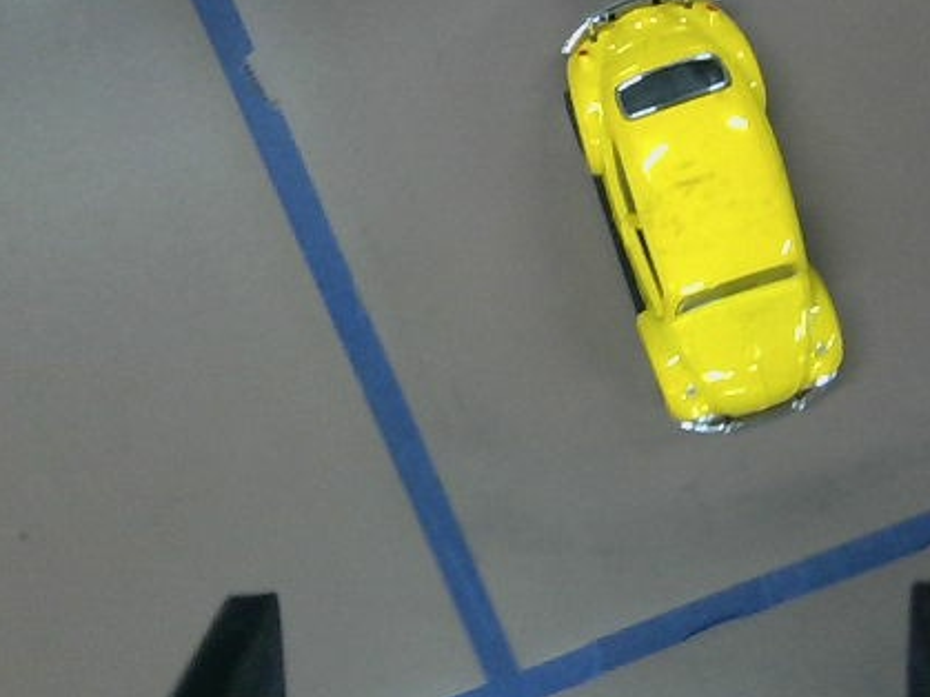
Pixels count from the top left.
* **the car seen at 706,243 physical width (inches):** 1.7
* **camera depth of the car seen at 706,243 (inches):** 9.6
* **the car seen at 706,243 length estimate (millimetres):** 110
